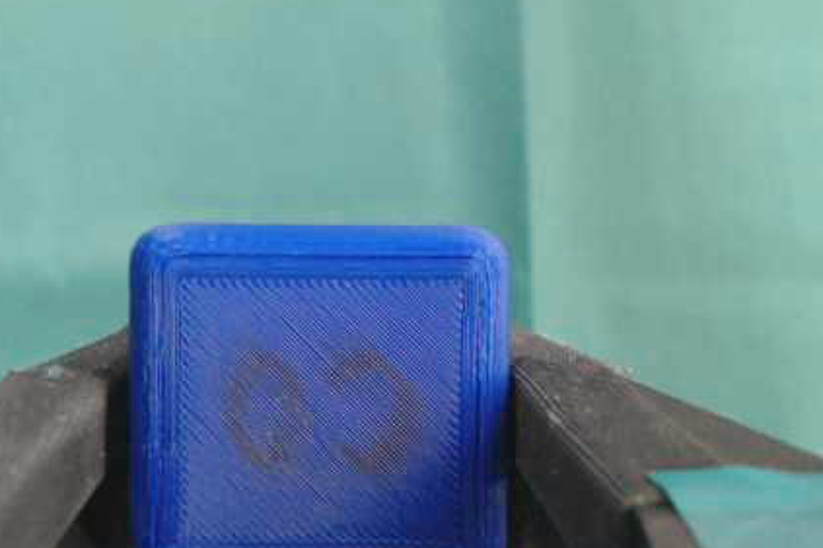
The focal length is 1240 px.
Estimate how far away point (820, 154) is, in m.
0.432
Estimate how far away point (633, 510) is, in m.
0.103
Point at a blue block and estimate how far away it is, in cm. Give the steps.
Pixel: (320, 368)
Opposite edges: (133, 405), (504, 405)
Apparent span = 504 - 133 = 371 px
Physical span ≈ 4.2 cm
Depth = focal length · physical span / apparent span = 1240 · 4.2 / 371 = 14.0 cm
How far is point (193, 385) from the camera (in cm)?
13.8
